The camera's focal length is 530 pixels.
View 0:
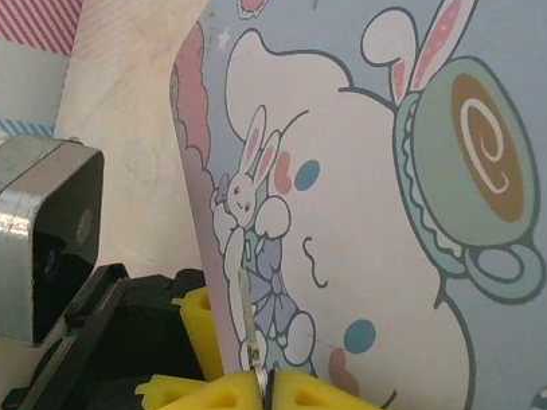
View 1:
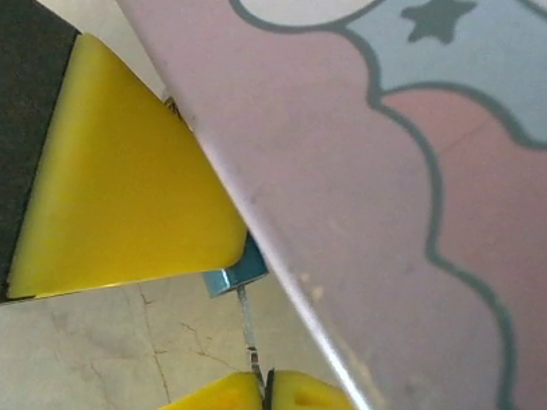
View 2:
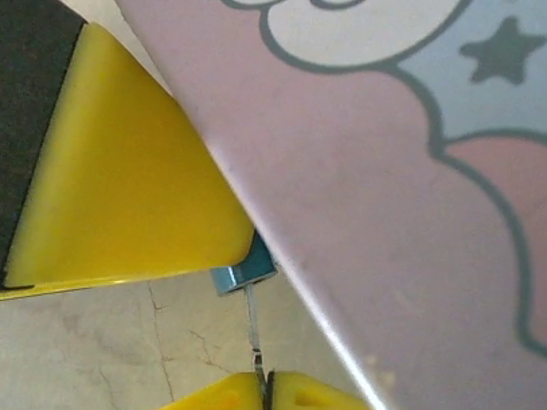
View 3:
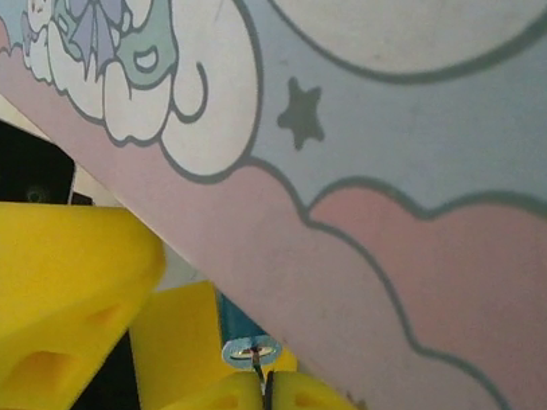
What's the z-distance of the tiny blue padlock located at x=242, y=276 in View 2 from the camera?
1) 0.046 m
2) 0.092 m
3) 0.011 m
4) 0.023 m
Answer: 2) 0.092 m
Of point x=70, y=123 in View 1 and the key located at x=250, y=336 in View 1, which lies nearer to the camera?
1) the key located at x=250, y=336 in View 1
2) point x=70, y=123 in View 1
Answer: 2) point x=70, y=123 in View 1
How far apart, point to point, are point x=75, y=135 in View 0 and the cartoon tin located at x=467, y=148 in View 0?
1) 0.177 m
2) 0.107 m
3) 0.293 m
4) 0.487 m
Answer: 4) 0.487 m
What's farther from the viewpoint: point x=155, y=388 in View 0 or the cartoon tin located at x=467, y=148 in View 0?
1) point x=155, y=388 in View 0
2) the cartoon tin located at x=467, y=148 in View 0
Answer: 1) point x=155, y=388 in View 0
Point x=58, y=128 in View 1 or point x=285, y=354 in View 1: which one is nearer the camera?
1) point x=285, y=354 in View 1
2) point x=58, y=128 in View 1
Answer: 2) point x=58, y=128 in View 1
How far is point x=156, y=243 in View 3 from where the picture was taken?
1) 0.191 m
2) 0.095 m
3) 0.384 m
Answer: 2) 0.095 m
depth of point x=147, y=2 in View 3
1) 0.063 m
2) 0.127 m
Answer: 1) 0.063 m
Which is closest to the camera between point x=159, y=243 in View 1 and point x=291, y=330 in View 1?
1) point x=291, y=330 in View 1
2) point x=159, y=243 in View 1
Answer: 2) point x=159, y=243 in View 1
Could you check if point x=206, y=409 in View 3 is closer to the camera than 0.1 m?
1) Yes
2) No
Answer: 1) Yes
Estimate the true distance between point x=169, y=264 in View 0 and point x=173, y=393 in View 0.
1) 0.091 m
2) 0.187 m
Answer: 2) 0.187 m
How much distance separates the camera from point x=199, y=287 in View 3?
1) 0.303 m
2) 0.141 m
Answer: 2) 0.141 m
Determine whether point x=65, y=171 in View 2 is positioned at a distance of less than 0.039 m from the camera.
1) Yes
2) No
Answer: 2) No
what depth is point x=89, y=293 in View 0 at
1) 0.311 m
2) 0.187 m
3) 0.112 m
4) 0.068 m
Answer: 2) 0.187 m
